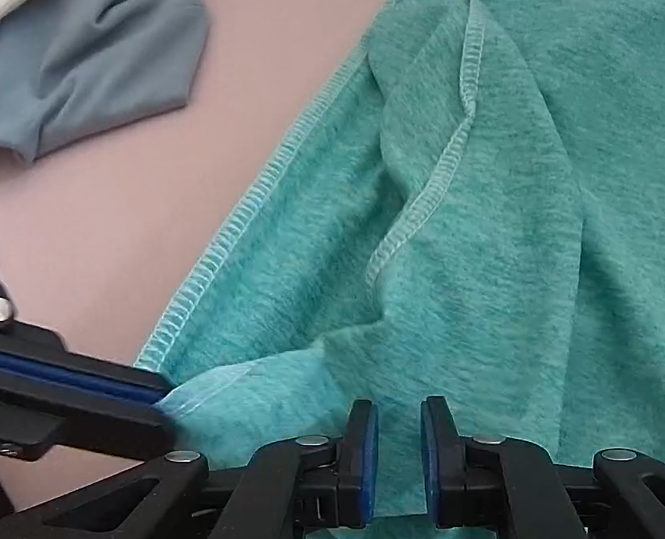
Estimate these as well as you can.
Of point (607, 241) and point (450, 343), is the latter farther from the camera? Nope.
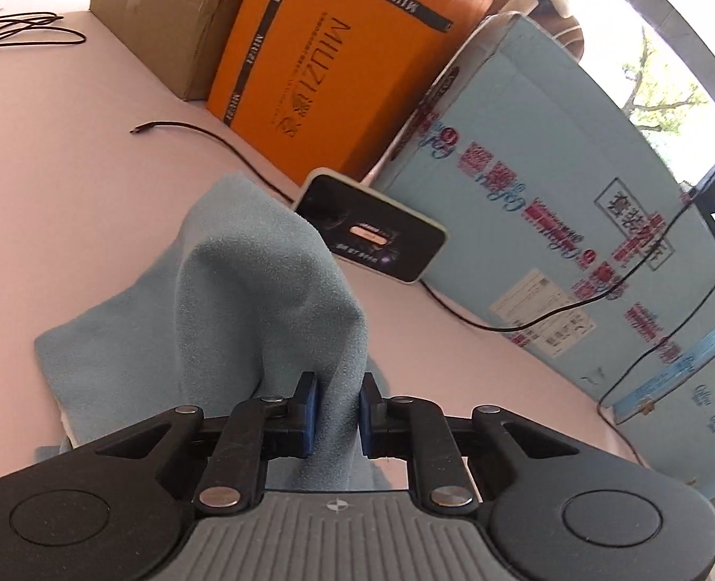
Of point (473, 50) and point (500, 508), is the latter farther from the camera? Nope.
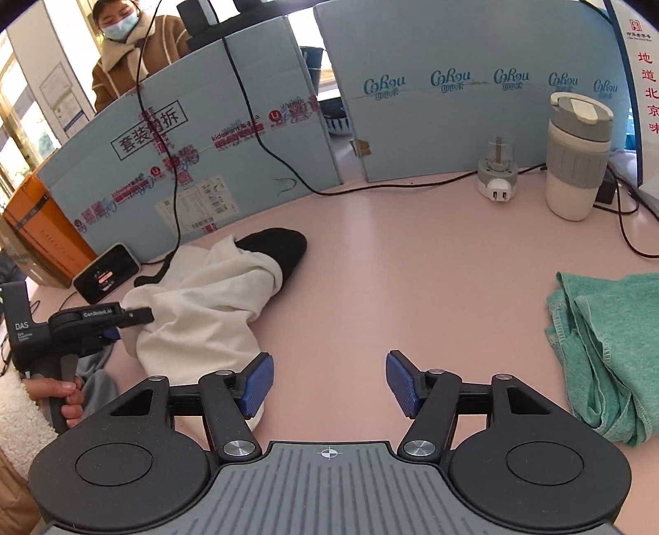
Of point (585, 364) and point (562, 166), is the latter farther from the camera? Yep.
